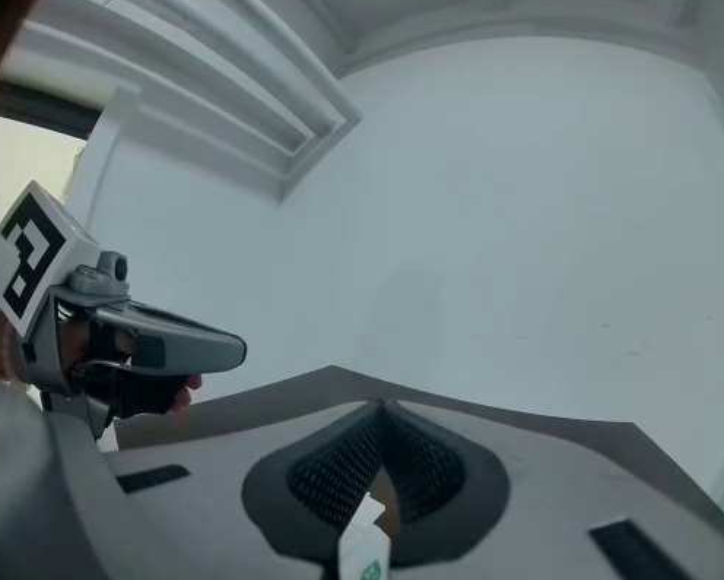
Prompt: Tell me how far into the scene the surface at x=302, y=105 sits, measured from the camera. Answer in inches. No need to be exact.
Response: The surface at x=302, y=105 sits about 40 inches away.

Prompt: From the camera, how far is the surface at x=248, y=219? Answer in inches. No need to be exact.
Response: Its depth is about 48 inches.

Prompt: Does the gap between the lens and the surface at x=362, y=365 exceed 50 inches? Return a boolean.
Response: False

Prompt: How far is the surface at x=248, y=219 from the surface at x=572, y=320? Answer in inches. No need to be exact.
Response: 63 inches or so.

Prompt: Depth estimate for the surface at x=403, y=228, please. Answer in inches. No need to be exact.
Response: I'd say 36 inches.

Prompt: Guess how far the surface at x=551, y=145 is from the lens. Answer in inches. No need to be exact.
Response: That's 24 inches.

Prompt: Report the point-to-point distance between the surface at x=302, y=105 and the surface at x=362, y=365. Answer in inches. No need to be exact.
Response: Best guess: 56 inches.

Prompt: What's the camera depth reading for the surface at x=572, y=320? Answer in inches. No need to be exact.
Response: That's 22 inches.

